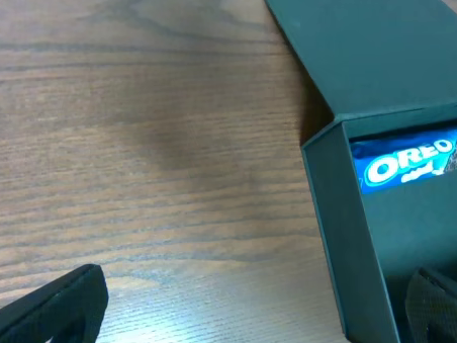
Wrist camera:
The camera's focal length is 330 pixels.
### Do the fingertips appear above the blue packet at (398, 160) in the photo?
no

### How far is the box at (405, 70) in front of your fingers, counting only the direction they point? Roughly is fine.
23 centimetres

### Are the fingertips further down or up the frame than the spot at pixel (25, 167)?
down

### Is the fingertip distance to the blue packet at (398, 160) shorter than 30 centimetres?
yes

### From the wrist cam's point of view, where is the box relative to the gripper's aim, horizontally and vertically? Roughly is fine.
13 centimetres to the right, 2 centimetres up

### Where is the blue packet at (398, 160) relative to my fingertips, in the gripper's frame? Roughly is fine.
13 centimetres to the right, 5 centimetres down, 19 centimetres forward

